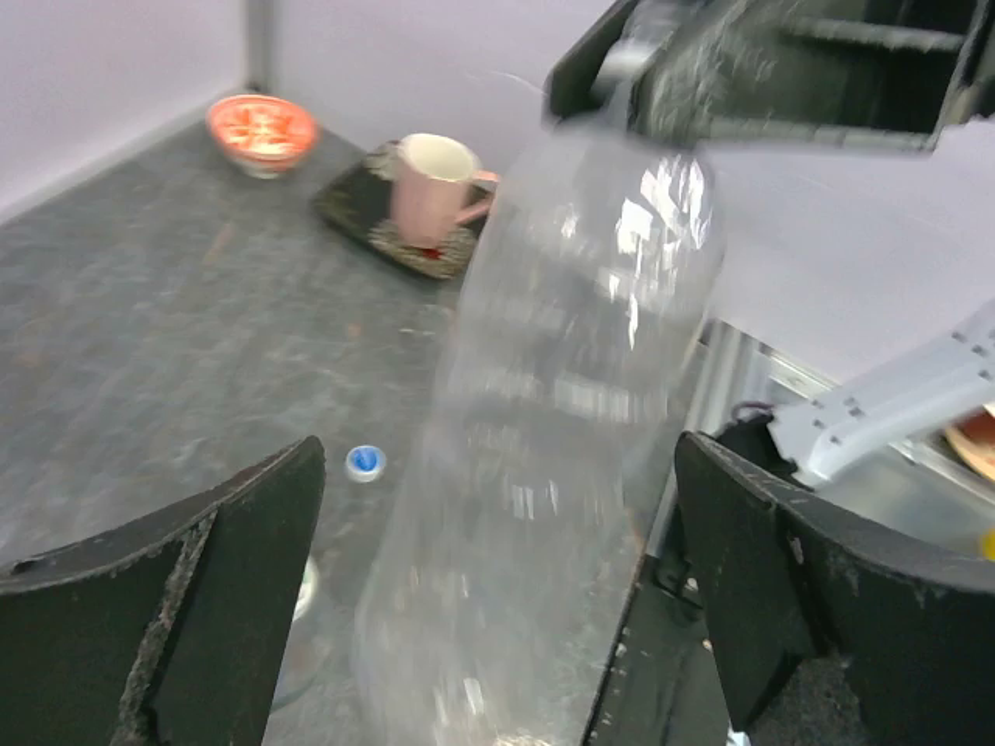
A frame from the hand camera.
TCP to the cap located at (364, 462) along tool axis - 20.6 cm
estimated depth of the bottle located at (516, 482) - 14.9 cm
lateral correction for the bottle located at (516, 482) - right: 0.4 cm
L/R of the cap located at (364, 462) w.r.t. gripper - left
